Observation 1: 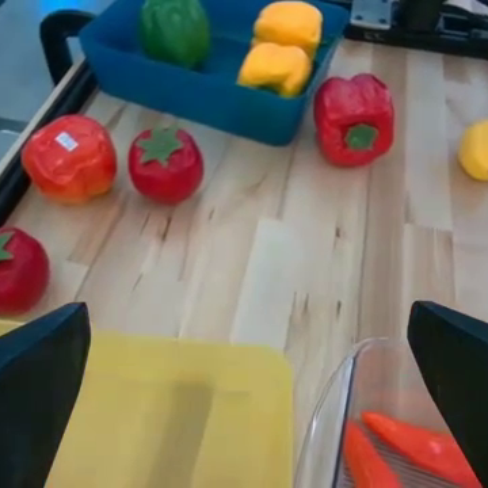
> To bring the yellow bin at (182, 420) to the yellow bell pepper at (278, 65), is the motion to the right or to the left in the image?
Right
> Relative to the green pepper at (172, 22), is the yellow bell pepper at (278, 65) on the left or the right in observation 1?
Right
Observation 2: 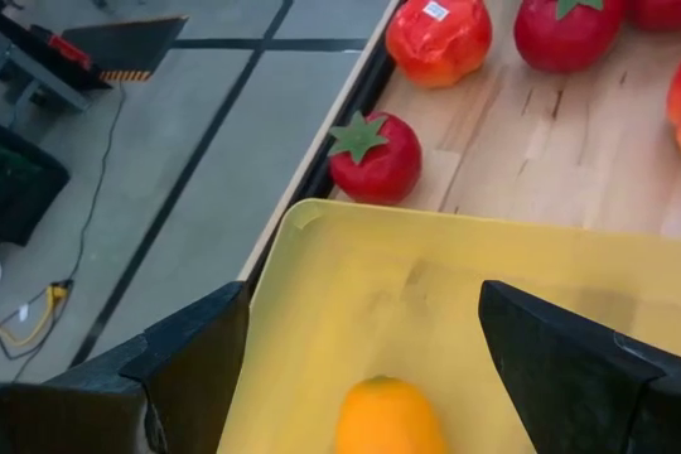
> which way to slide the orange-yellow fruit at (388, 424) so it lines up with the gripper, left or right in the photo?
Left
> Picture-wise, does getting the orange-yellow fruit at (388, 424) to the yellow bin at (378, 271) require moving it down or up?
Up
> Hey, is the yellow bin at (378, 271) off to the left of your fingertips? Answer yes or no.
No
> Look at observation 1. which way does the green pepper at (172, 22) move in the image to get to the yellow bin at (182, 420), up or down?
Down
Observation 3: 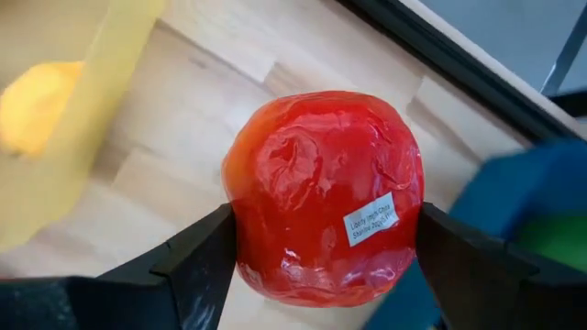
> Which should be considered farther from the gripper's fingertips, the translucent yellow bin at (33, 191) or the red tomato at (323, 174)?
The translucent yellow bin
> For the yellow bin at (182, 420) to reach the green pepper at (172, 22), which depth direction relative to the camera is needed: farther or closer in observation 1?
Farther
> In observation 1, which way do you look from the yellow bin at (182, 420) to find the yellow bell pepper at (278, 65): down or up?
Up
